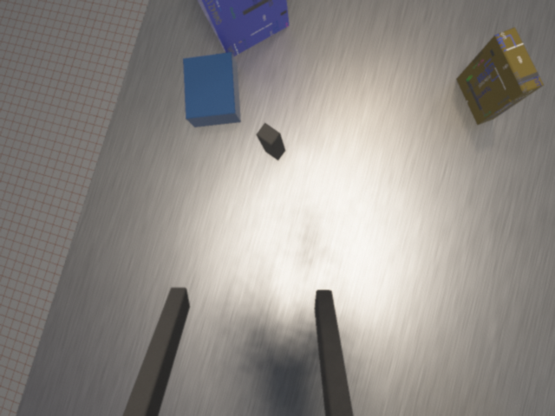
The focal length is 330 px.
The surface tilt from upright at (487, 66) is 0 degrees.
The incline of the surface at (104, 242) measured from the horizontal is 0 degrees.
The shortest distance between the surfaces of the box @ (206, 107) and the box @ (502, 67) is 21.0 cm.
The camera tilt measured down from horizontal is 82 degrees.
